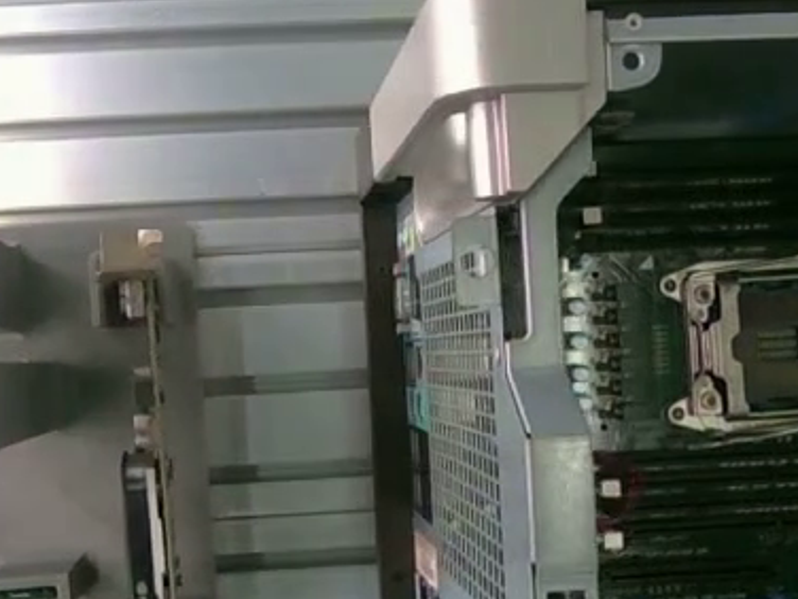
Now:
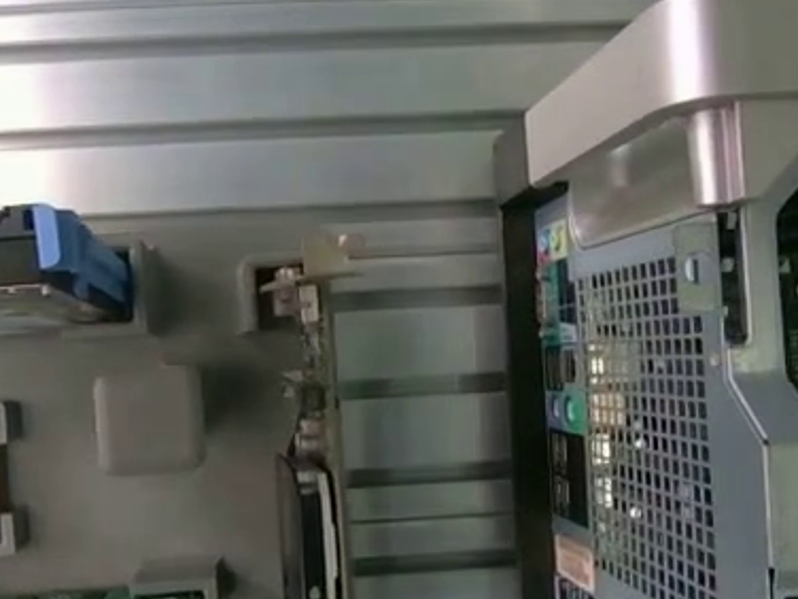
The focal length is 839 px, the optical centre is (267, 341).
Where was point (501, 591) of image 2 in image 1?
[367, 588]
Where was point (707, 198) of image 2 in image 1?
[482, 191]
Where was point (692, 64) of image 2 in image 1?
[461, 57]
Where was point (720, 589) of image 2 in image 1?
[506, 585]
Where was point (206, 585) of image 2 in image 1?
[59, 580]
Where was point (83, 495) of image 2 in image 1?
out of view
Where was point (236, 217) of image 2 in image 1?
[102, 214]
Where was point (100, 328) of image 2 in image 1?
out of view
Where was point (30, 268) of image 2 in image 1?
out of view
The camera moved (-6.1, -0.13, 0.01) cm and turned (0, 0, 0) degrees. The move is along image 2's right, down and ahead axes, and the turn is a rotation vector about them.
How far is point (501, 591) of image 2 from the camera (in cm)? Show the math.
Same point in image 1: (367, 588)
Lens distortion: small
With the camera's turn undone = (367, 588) rotated by (0, 0, 0) degrees = (367, 588)
Parallax in x = 367 - 501 = -134 px
Pixels from centre = 367 - 267 = 100 px
Depth = (focal length * move right - pixels from centre * move ahead) / parallax = (839 * (-6.1) - 100 * 0.01) / (-134) = (-5117.9 - 1) / (-134) = -5118.9 / (-134) = 38.2 cm
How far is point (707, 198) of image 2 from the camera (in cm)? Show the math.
Same point in image 1: (482, 191)
Lens distortion: small
With the camera's turn undone = (482, 191) rotated by (0, 0, 0) degrees = (482, 191)
Parallax in x = 482 - 707 = -225 px
Pixels from centre = 482 - 267 = 215 px
Depth = (focal length * move right - pixels from centre * move ahead) / parallax = (839 * (-6.1) - 215 * 0.01) / (-225) = (-5117.9 - 2.15) / (-225) = -5120.05 / (-225) = 22.8 cm
